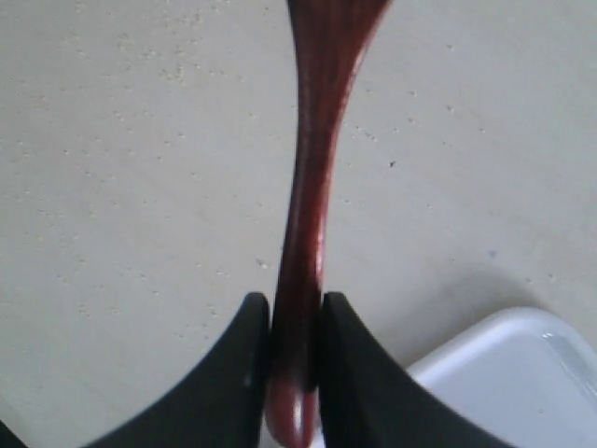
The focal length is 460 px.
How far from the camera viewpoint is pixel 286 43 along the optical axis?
280 mm

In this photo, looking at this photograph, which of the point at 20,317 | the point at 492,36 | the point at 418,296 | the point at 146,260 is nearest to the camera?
the point at 492,36

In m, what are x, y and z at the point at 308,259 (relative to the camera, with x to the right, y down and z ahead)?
(0.003, 0.012, 0.103)

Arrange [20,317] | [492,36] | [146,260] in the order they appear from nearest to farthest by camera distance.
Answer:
[492,36] < [146,260] < [20,317]

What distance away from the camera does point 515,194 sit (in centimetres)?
26.0

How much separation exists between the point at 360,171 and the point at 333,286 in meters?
0.07

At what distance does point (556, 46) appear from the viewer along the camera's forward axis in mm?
247

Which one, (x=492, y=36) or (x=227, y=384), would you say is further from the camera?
(x=492, y=36)

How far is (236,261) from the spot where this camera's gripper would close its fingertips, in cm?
18.9

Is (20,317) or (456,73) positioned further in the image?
(20,317)

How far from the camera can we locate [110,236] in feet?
1.07

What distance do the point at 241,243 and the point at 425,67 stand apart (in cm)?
15.6

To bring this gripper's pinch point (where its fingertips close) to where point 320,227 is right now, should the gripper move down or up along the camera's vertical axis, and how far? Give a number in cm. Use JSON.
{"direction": "up", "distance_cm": 2.7}

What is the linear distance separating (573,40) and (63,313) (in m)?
0.37

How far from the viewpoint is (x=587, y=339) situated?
10.22 inches

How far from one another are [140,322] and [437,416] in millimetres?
296

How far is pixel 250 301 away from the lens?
10.9cm

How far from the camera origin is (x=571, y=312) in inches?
10.25

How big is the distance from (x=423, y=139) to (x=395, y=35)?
61mm

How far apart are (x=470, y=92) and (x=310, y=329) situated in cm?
20.3

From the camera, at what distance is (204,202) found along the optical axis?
305mm

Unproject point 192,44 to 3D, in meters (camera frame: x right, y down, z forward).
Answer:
(-0.065, -0.102, 0.293)

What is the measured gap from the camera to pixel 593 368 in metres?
0.26

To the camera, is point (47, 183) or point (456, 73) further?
point (47, 183)

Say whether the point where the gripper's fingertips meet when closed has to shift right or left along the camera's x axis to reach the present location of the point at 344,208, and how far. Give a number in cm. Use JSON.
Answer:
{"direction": "right", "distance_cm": 3.1}

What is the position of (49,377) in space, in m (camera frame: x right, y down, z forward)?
(-0.187, 0.131, 0.352)

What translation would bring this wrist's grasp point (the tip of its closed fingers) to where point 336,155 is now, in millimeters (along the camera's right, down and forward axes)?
(25, -62, 161)
